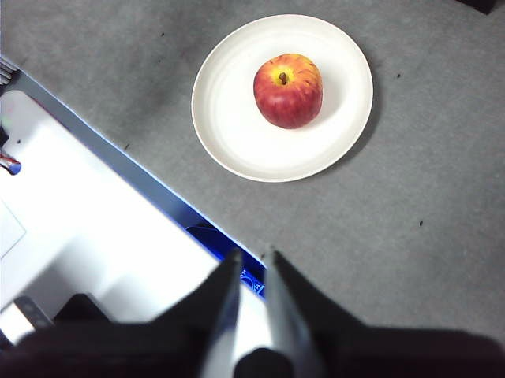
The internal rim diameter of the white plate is 7.5 inches.
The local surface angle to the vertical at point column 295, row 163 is 77°.
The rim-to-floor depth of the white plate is 0.7 inches.
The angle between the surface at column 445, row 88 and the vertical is 90°.
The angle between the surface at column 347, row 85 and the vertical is 65°.
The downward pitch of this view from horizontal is 73°.
